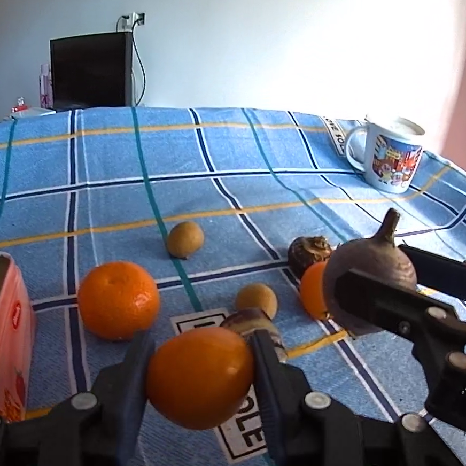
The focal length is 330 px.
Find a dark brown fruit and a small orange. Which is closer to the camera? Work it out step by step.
Dark brown fruit: at (306, 251), depth ≈ 23.1 cm
Small orange: at (116, 297), depth ≈ 16.5 cm
Compare the depths: 16.5 < 23.1
Closer: small orange
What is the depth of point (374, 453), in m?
0.061
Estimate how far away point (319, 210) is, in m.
0.317
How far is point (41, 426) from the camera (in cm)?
6.8
